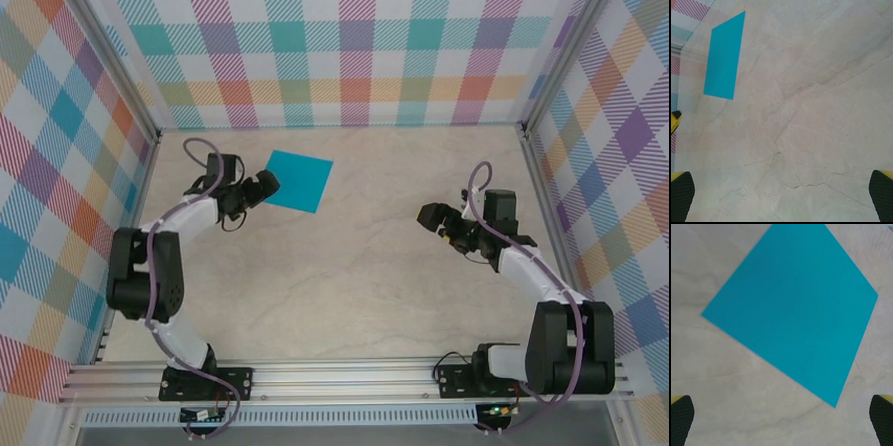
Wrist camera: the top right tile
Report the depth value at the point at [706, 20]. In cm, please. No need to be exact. 56 centimeters
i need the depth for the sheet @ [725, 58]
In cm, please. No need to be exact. 43 centimeters
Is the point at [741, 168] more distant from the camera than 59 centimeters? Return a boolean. false
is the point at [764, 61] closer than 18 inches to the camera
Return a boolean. true
